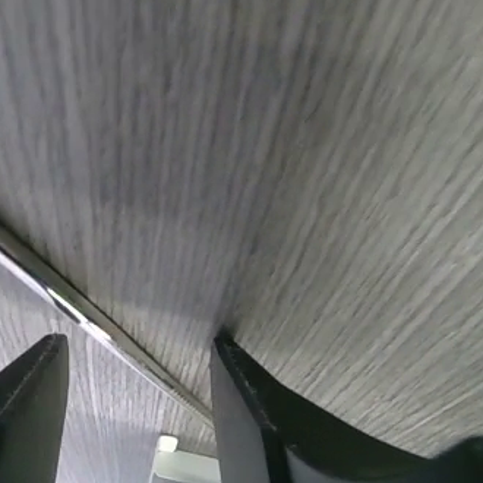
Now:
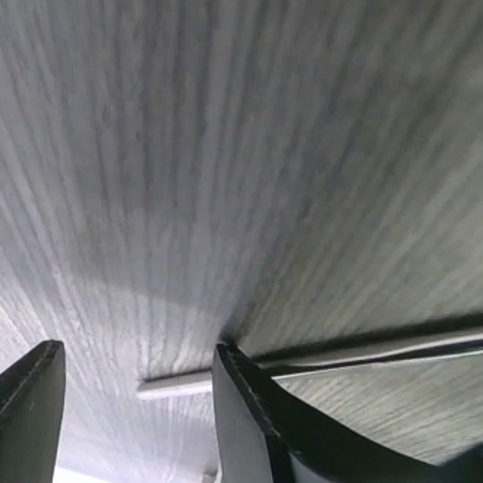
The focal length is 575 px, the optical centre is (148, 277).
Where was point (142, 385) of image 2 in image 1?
hidden
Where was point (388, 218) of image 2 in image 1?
[247, 76]
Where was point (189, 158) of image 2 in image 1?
[43, 20]
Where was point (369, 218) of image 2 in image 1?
[229, 79]
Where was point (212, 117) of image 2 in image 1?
out of view
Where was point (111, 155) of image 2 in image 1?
out of view
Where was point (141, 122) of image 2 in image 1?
out of view
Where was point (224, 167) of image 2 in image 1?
[79, 27]
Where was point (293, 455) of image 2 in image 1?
on the gripper
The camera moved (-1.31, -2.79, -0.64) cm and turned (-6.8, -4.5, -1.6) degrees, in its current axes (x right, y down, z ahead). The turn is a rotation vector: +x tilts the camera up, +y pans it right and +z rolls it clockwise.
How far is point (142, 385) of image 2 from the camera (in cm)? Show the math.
In image 1: hidden, so can't triangulate
Estimated depth ≈ 21.3 cm
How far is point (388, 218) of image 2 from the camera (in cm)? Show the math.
In image 1: (247, 76)
Lens distortion: small
Corrected for the turn = (247, 76) rotated by (6.8, 4.5, 1.6) degrees = (308, -5)
Disparity in y = -5 - 218 = -223 px
Pixels from centre = -5 - 277 = -282 px
Depth = (focal length · move down - pixels from centre · move ahead) / disparity = (575 · (-2.79) - (-282) · (-0.64)) / (-223) = (-1604.25 - 180.48) / (-223) = -1784.73 / (-223) = 8.0 cm
